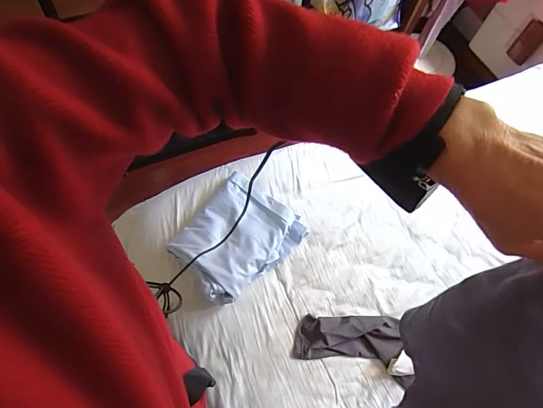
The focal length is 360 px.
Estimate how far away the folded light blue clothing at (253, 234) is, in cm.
85.6
